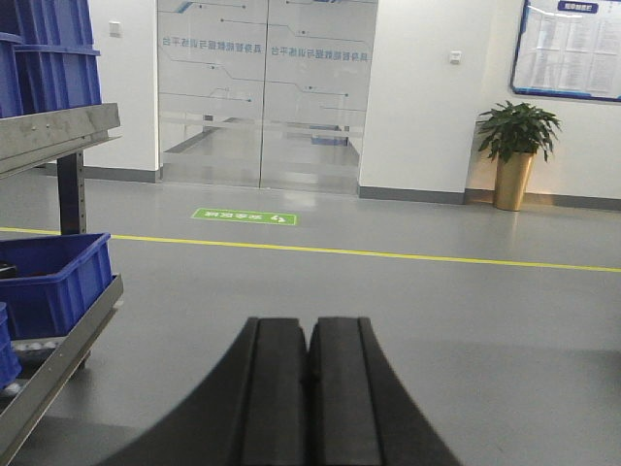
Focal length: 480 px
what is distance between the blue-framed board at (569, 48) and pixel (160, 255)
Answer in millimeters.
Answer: 3952
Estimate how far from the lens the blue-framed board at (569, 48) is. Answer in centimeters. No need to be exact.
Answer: 427
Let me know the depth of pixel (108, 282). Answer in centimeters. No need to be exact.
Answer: 145
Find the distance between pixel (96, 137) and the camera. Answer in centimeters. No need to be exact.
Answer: 130
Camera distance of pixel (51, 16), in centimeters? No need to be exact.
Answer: 110
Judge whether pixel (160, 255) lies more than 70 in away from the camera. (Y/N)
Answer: Y
